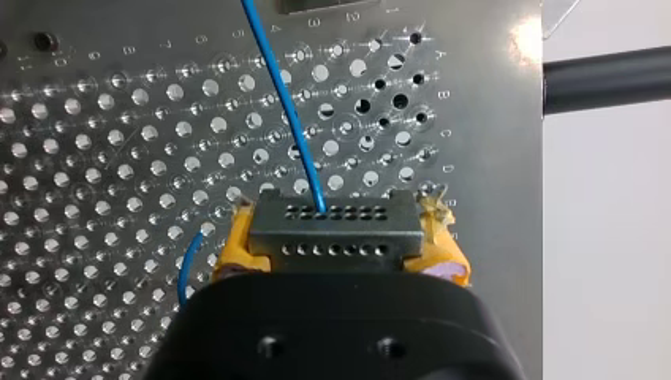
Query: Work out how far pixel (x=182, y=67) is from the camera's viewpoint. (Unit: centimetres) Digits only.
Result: 25.8
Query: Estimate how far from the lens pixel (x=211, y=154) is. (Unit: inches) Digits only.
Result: 10.7
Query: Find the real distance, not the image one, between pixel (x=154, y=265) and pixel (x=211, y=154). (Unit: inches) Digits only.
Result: 3.3
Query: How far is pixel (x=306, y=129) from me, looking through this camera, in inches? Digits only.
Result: 10.4
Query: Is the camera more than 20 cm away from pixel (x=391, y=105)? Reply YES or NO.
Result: YES
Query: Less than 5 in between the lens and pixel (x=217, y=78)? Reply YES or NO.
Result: NO
